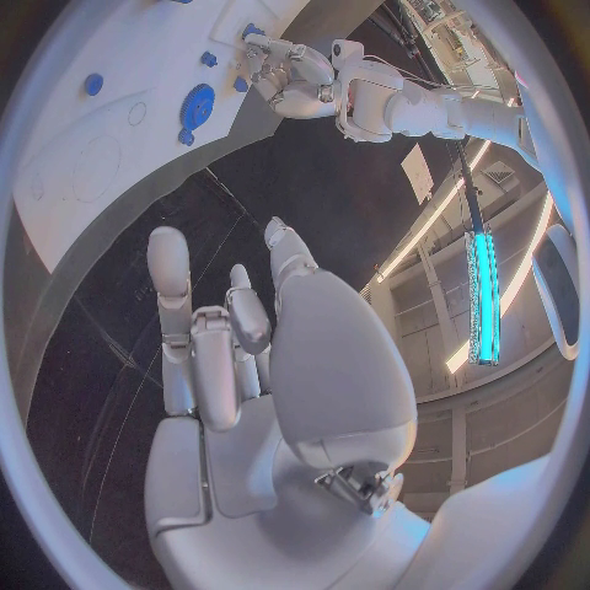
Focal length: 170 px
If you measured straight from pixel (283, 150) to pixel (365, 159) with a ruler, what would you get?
I'd say 50.9 centimeters.
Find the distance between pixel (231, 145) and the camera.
I'd estimate 36.9 centimeters.
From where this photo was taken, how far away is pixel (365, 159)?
Close to 83.6 centimeters.
